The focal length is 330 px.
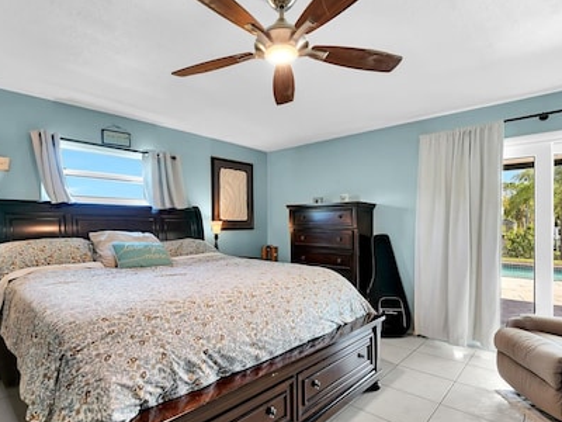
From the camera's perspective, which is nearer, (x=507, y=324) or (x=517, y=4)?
(x=517, y=4)

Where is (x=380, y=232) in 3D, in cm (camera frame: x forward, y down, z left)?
(442, 30, -123)

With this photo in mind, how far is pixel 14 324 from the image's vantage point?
5.91 ft

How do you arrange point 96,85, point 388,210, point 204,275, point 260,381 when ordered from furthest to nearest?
point 388,210
point 96,85
point 204,275
point 260,381

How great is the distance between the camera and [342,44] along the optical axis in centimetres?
237

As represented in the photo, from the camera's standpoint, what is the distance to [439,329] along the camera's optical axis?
3843 mm

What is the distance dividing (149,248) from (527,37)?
3.23m

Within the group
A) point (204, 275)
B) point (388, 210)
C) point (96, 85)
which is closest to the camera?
point (204, 275)

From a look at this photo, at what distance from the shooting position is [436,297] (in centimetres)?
387

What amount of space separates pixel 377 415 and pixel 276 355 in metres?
0.99

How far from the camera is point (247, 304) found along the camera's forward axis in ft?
5.85

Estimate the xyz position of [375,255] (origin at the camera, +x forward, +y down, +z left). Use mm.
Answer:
(4236, 566, -1133)

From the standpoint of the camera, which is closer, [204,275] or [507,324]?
[204,275]

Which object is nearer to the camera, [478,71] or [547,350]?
[547,350]

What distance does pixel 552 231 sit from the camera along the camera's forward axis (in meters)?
3.57

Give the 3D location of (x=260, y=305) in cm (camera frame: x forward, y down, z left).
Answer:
(184, 54, 13)

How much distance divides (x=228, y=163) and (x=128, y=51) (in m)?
2.63

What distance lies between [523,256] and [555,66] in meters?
1.85

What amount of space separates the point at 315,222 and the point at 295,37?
2837 mm

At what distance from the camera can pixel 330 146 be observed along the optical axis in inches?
194

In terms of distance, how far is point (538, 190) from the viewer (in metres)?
3.64

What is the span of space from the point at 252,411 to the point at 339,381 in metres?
0.84

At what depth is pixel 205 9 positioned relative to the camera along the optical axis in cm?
194
